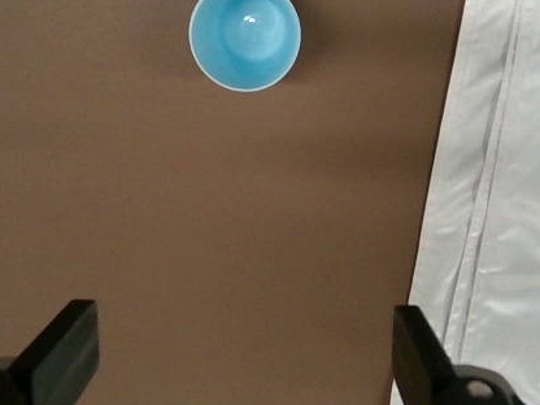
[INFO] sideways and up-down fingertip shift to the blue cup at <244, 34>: Left: 1.8cm and up: 12.6cm
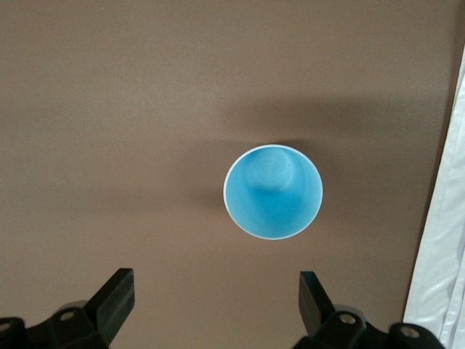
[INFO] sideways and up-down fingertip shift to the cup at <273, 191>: Right: 5.1cm and up: 3.5cm
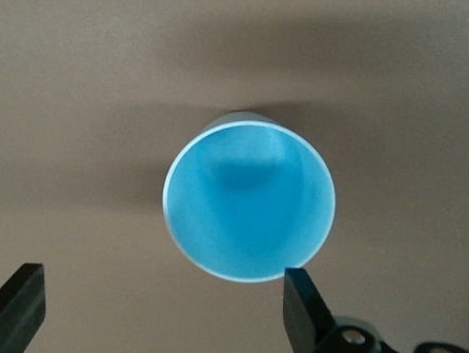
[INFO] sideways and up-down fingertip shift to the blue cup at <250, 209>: Right: 4.7cm and up: 0.8cm
